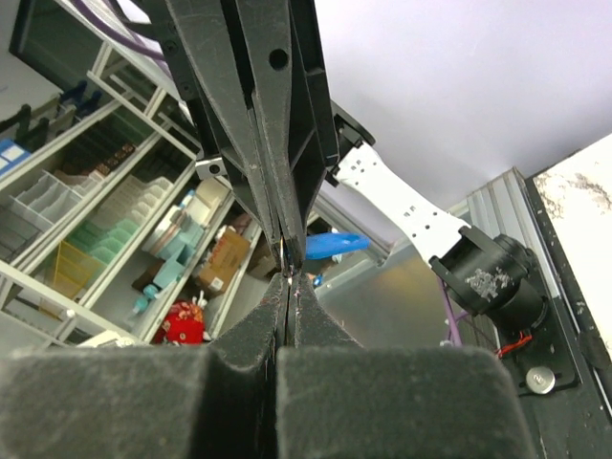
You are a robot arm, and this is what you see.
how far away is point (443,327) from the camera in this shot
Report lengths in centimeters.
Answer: 55.8cm
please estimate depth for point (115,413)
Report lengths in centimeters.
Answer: 3.0cm
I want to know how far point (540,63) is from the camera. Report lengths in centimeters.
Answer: 53.4cm
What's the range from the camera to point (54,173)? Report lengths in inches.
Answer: 80.0in
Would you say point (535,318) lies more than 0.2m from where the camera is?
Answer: yes
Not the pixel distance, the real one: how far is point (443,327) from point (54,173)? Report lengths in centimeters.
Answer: 221.7cm
